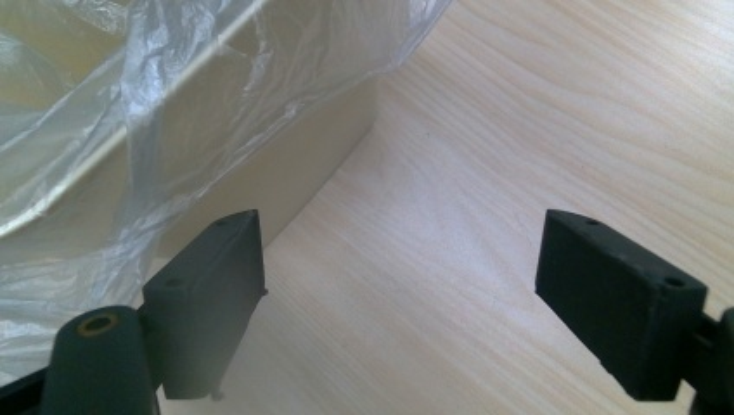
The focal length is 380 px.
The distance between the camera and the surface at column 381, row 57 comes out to 12.3 centimeters.
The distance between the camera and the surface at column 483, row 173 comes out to 22.0 centimeters.
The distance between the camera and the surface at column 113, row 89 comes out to 7.6 centimeters.
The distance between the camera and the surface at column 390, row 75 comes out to 23.9 centimeters.
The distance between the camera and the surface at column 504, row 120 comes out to 22.8 centimeters.
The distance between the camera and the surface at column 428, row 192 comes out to 21.9 centimeters.
